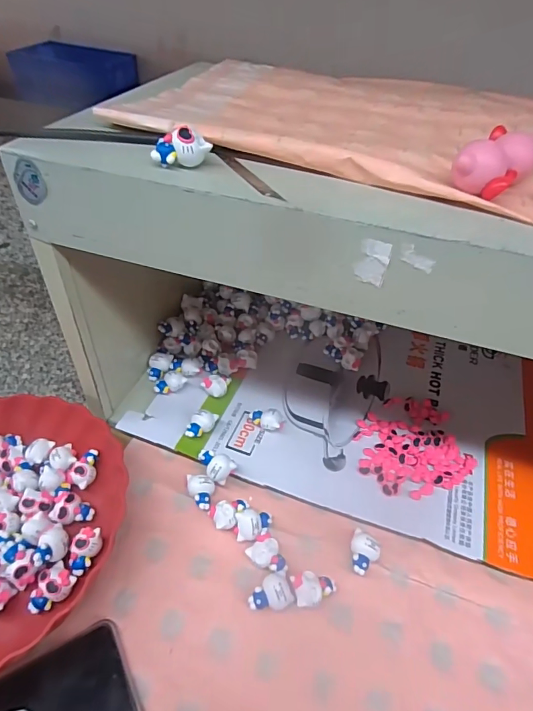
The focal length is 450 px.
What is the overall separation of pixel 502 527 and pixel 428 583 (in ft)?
0.286

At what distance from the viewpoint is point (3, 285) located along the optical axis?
0.635 m

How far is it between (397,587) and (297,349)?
0.278m

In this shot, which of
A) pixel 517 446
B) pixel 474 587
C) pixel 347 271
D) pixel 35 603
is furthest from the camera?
pixel 517 446

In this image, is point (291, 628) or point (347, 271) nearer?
point (347, 271)

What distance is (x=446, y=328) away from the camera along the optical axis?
0.848 feet

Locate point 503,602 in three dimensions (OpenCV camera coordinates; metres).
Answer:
(0.193, 0.202, 0.365)

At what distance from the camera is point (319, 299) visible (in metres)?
0.270

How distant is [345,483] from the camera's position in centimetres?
42.3

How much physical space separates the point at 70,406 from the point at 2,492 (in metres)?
0.092

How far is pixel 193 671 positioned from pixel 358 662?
0.121 metres

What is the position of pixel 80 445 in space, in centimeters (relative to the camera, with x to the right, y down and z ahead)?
(-18.2, 8.8, 43.7)

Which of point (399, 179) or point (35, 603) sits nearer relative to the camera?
point (399, 179)

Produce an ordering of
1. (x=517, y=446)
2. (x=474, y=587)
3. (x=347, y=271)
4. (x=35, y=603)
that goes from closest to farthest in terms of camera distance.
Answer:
1. (x=347, y=271)
2. (x=35, y=603)
3. (x=474, y=587)
4. (x=517, y=446)

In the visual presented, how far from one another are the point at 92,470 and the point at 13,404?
0.352ft

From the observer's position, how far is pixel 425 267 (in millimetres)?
238

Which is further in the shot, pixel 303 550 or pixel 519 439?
pixel 519 439

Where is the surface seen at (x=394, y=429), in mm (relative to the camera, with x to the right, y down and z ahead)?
(133, 77, 466)

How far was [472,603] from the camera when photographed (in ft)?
1.195

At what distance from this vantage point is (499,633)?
0.351 m

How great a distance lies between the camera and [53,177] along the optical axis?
0.910 feet

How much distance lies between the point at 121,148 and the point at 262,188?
0.322 feet

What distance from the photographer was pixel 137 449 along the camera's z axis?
1.500 feet
